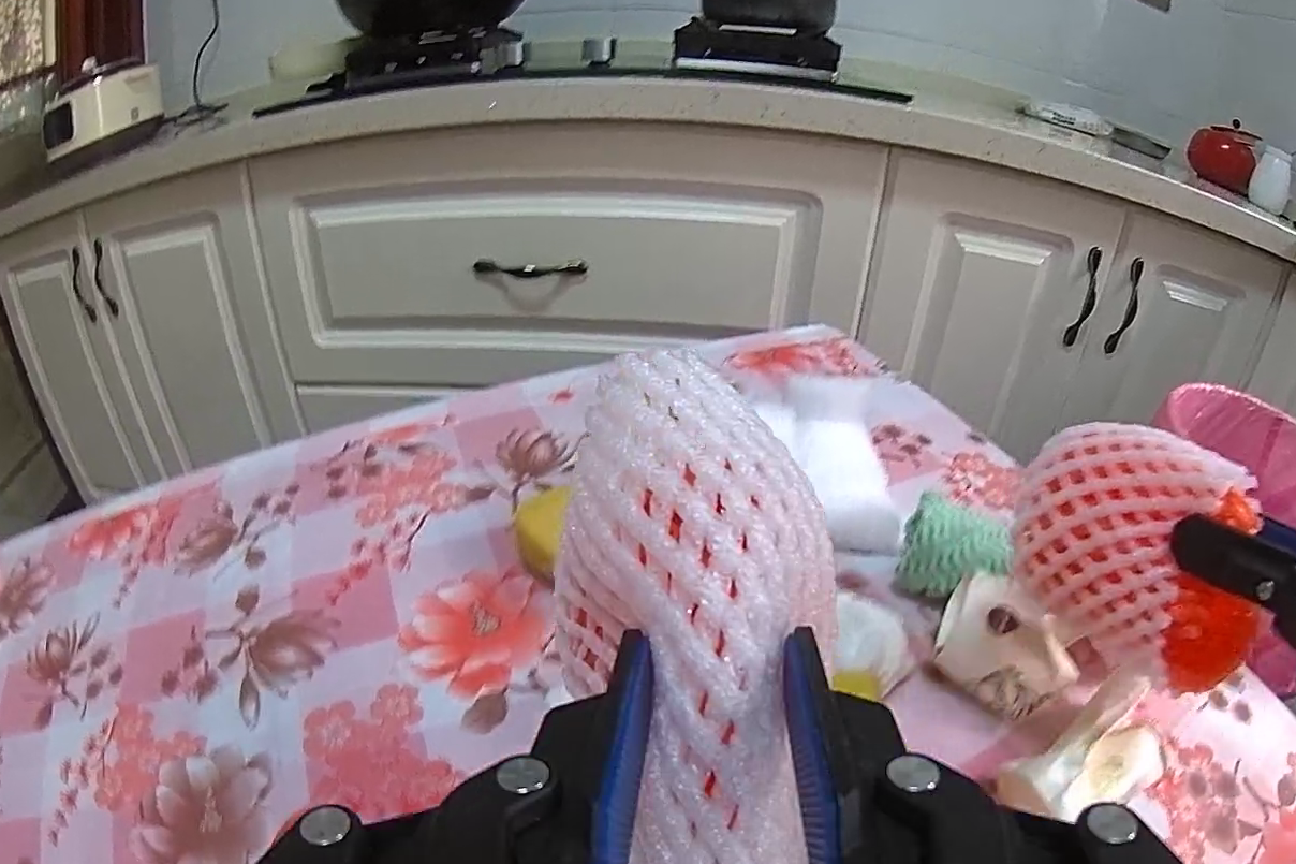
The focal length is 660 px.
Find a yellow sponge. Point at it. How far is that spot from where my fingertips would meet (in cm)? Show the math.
Where the fingertips would meet: at (717, 661), depth ≈ 13.1 cm
Yellow sponge: at (540, 521), depth ≈ 30.6 cm
Ahead = object depth - fingertip depth = 30.6 - 13.1 = 17.5 cm
Right of the fingertips ≈ -8.4 cm
Down from the fingertips ≈ -1.9 cm
Distance = √(ahead² + right² + down²) = √(17.5² + (-8.4)² + (-1.9)²) = 19.5 cm
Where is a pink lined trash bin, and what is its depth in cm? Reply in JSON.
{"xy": [1213, 409], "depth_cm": 43.3}
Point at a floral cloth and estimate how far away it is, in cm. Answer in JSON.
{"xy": [206, 656], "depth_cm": 25.3}
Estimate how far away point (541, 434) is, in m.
0.416
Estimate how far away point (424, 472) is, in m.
0.379
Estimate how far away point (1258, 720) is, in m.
0.261
